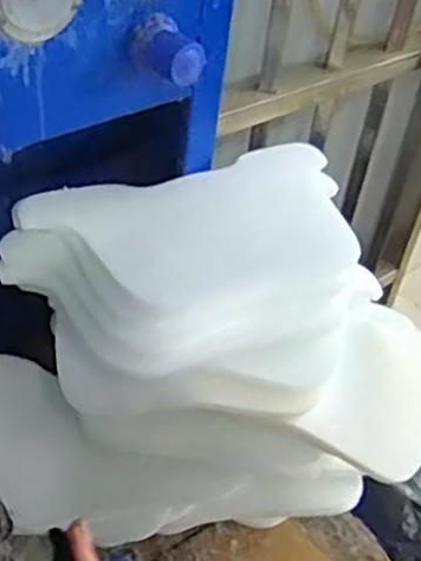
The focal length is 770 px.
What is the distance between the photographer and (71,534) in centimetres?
36.9

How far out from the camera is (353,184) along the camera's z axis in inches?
40.72

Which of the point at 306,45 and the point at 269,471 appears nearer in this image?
the point at 269,471

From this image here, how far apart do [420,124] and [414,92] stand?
8.7 centimetres

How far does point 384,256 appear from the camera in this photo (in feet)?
3.878

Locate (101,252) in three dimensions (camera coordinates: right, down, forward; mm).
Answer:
(-74, -19, 514)

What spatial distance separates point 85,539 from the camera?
0.372m

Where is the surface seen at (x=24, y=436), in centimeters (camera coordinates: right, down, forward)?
(-14.2, 11.8, 57.4)

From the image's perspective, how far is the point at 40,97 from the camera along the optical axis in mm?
453

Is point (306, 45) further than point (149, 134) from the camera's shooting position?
Yes

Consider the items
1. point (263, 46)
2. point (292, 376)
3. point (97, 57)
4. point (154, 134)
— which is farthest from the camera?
point (263, 46)

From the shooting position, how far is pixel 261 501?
566 mm

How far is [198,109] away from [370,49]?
41.2cm

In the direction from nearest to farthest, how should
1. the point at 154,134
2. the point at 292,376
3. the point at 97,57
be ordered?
the point at 97,57 → the point at 292,376 → the point at 154,134

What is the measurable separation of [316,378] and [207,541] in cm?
17.9

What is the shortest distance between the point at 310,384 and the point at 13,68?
274mm

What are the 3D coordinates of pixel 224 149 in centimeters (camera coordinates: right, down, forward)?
(1.5, -15.4, 91.5)

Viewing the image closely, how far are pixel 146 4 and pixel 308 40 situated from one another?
410 mm

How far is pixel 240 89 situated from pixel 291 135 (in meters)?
0.165

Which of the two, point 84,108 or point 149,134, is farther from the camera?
point 149,134

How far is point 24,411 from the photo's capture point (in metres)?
0.581

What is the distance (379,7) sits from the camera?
34.05 inches

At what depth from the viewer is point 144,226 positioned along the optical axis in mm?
524
